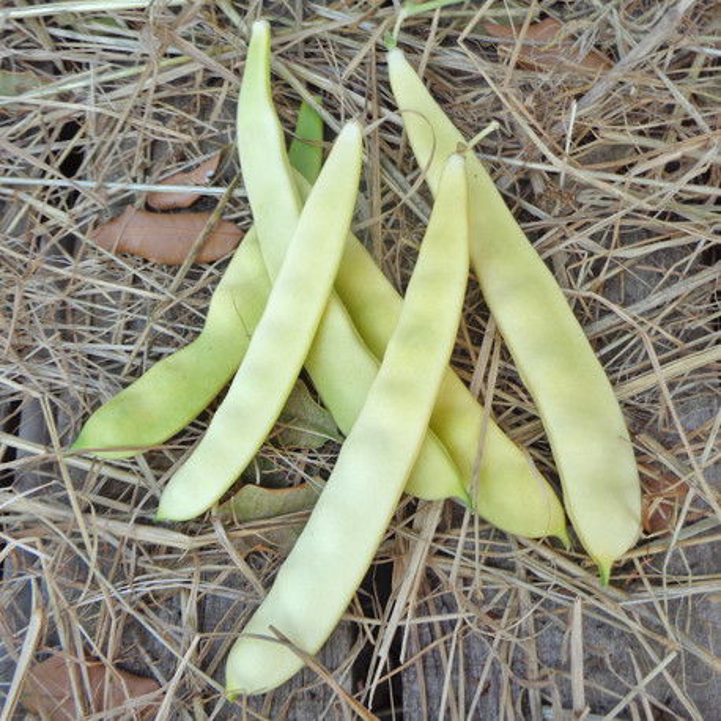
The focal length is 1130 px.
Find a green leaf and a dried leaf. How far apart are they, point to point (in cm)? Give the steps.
Green leaf: at (268, 502), depth ~ 29.2 cm
Dried leaf: at (166, 236), depth ~ 32.3 cm
Offset across the image ~ 7.9 cm
Depth offset = 32.3 - 29.2 = 3.1 cm
Straight-line distance = sqrt(offset across the image**2 + depth offset**2) = sqrt(7.9**2 + 3.1**2) = 8.5 cm
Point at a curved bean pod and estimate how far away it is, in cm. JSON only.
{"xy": [367, 463], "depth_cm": 27.0}
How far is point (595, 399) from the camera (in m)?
0.281
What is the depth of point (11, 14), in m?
0.342
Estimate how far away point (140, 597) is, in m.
0.287
